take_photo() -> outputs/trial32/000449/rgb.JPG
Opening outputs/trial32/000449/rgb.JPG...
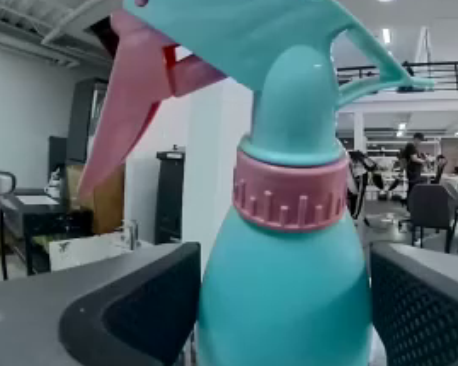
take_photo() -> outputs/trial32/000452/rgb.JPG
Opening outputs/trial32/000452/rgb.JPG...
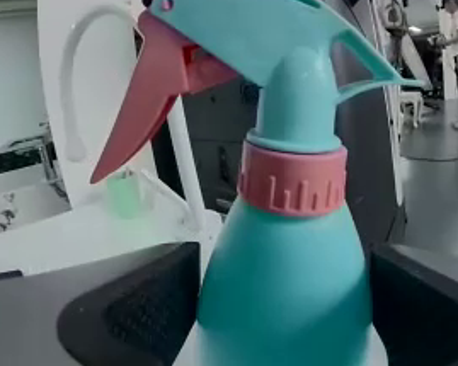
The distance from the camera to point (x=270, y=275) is 0.08 meters.
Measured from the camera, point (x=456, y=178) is 1.33 meters away.
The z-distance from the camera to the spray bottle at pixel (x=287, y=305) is 0.08 meters.
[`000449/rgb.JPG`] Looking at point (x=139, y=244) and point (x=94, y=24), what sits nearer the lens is point (x=139, y=244).
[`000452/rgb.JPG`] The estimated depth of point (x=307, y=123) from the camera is 0.08 meters.
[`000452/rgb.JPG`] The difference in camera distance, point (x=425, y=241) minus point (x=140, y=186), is 0.40 meters.
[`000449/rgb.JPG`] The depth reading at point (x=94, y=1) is 2.00 meters.
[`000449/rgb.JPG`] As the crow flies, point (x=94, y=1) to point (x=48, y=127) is 2.47 meters.
